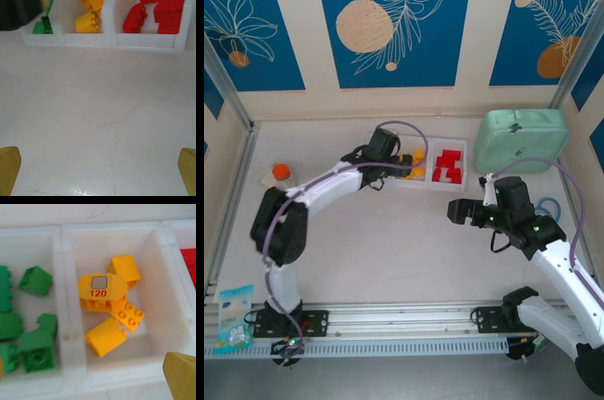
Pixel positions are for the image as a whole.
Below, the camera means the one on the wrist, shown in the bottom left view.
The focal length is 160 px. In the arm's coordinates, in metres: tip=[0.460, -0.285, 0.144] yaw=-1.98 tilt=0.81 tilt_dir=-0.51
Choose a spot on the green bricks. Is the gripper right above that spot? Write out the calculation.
Green bricks: at (4, 326)
Spot straight below the gripper: (76, 362)
Error right in the picture ≈ -0.080 m
Error up in the picture ≈ 0.039 m
Picture right, in the arm's axes = (cos(yaw), sin(yaw)) = (cos(-1.98), sin(-1.98)) = (-0.398, -0.917)
Picture up, in the arm's axes = (-sin(yaw), cos(yaw)) = (0.917, -0.398)
Move = error right * picture right + error up * picture up = -0.080 * (-0.398, -0.917) + 0.039 * (0.917, -0.398) = (0.068, 0.058) m
Target = tip + move = (0.460, -0.285) + (0.068, 0.058) = (0.528, -0.227) m
Length of the move = sqrt(0.068^2 + 0.058^2) = 0.089 m
Lined up (within 0.02 m)? 0.089 >= 0.02, so no
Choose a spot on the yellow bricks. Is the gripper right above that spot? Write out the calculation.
Yellow bricks: at (102, 287)
Spot straight below the gripper: (76, 362)
Error right in the picture ≈ 0.031 m
Error up in the picture ≈ 0.081 m
Picture right, in the arm's axes = (cos(yaw), sin(yaw)) = (cos(-1.98), sin(-1.98)) = (-0.398, -0.917)
Picture up, in the arm's axes = (-sin(yaw), cos(yaw)) = (0.917, -0.398)
Move = error right * picture right + error up * picture up = 0.031 * (-0.398, -0.917) + 0.081 * (0.917, -0.398) = (0.062, -0.061) m
Target = tip + move = (0.460, -0.285) + (0.062, -0.061) = (0.522, -0.346) m
Length of the move = sqrt(0.062^2 + (-0.061)^2) = 0.087 m
Lined up (within 0.02 m)? 0.087 >= 0.02, so no
